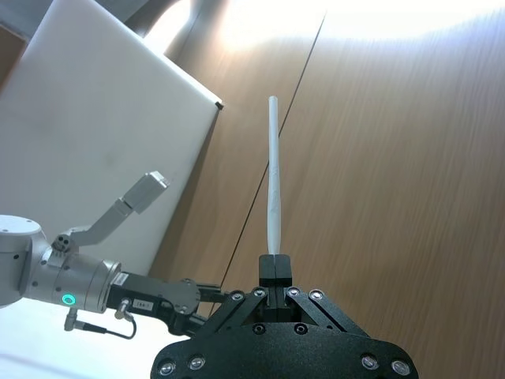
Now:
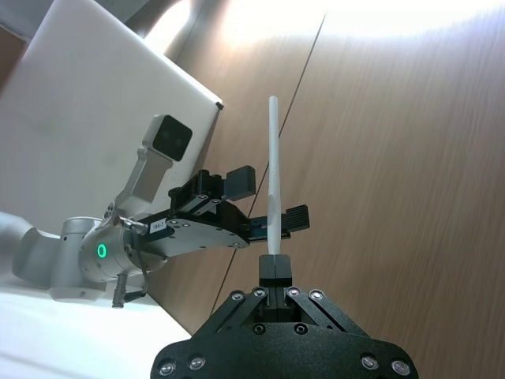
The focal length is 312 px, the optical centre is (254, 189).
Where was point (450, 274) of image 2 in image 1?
[450, 273]
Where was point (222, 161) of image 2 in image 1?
[223, 159]
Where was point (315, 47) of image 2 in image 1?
[314, 48]
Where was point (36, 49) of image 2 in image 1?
[36, 48]
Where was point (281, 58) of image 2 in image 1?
[281, 58]
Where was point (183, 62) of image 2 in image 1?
[183, 62]
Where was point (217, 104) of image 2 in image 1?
[217, 104]
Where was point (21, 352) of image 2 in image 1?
[21, 351]
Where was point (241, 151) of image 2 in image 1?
[240, 151]
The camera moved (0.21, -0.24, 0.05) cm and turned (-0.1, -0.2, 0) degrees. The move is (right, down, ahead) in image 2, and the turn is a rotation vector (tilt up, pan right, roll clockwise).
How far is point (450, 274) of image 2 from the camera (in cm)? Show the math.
Match in image 1: (450, 273)
Lens distortion: small
Without the rotation = (450, 273) rotated by (0.1, 0.2, 0) degrees = (451, 273)
Shift in x = 451 − 450 = 1 px, too small to triangulate
Depth by eye ≈ 42.8 cm
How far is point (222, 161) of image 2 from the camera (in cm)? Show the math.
Match in image 1: (223, 159)
Lens distortion: small
Without the rotation = (223, 159) rotated by (0.1, 0.2, 0) degrees = (224, 158)
Shift in y = 158 − 161 = -3 px, too small to triangulate
Depth by eye ≈ 90.6 cm
